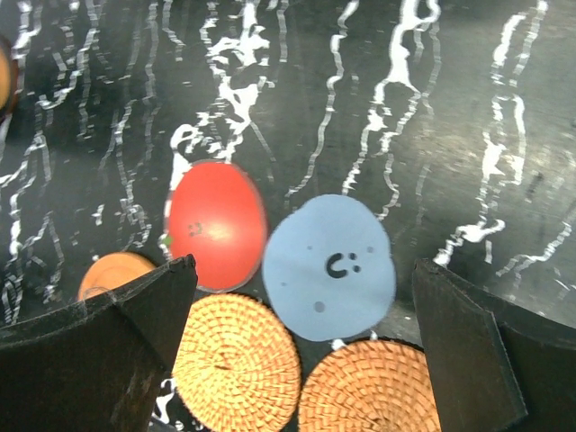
For this frame, decide whether the end effector is aligned with the blue-grey coaster at x=327, y=263 to within 41 mm.
No

How far off is the orange coaster at x=120, y=267 from the hand's fingertips? A rough figure will do.
196 mm

How far does the hand have to reach forward to get level with the blue-grey coaster at x=327, y=263? A rough figure will do.
48 mm

